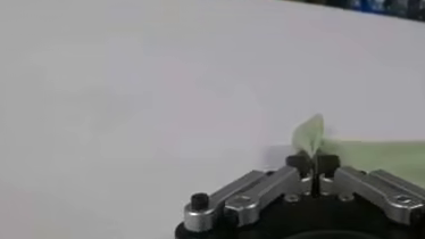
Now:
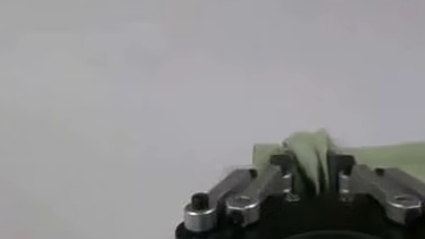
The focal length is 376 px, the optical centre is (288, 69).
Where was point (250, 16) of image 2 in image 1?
[266, 43]
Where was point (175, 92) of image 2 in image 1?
[143, 166]
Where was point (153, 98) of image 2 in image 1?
[107, 175]
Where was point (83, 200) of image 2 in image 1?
out of view
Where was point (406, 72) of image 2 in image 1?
out of view
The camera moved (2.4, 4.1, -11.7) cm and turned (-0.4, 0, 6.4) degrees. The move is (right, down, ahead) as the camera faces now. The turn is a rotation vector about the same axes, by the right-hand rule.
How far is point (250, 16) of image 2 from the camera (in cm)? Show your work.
In image 1: (266, 43)
Lens distortion: small
Corrected for the turn = (266, 43) rotated by (0.4, 0, -6.4) degrees = (263, 43)
Shift in y = 43 - 16 = 27 px
Pixels from centre = 43 - 69 = -26 px
Depth = (focal length * move down - pixels from centre * move ahead) / shift = (376 * 4.1 - (-26) * (-11.7)) / 27 = (1541.6 - 304.2) / 27 = 1237.4 / 27 = 45.8 cm
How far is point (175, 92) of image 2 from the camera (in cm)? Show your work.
In image 1: (143, 166)
Lens distortion: small
Corrected for the turn = (143, 166) rotated by (0.4, 0, -6.4) degrees = (155, 179)
Shift in y = 179 - 92 = 87 px
Pixels from centre = 179 - 69 = 110 px
Depth = (focal length * move down - pixels from centre * move ahead) / shift = (376 * 4.1 - 110 * (-11.7)) / 87 = (1541.6 - (-1287)) / 87 = 2828.6 / 87 = 32.5 cm
